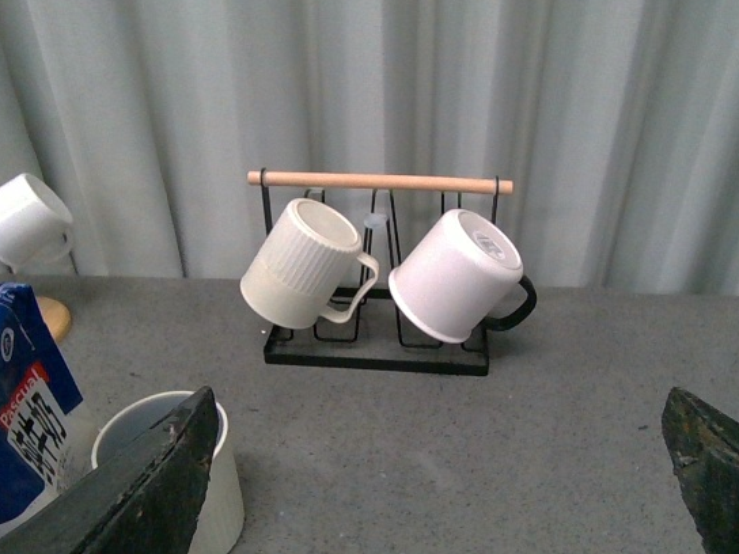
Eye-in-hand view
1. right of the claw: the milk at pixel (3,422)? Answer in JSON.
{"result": false}
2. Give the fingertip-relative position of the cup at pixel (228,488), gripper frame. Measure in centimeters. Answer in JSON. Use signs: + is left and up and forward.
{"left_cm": 11.2, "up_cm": -23.0, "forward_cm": 16.4}
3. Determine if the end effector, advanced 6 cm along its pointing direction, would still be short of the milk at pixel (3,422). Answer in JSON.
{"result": true}
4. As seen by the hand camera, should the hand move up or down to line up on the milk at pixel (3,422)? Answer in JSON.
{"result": "down"}
